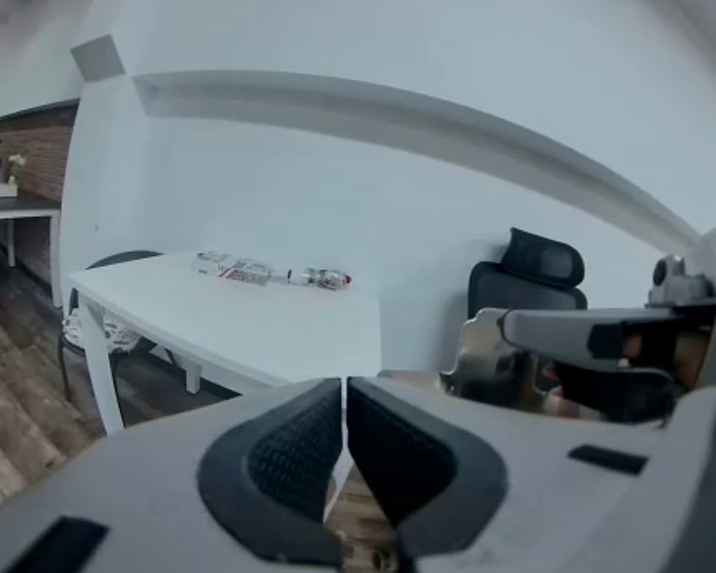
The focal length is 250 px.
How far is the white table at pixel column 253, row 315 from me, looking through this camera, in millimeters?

590 mm.

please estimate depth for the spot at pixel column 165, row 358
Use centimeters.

118.5 cm.

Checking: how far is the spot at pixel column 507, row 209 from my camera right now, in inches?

34.6 in.

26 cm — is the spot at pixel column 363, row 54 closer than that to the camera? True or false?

False.

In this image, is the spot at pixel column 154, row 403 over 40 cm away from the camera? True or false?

True.

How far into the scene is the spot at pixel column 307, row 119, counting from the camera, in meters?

0.830 m.

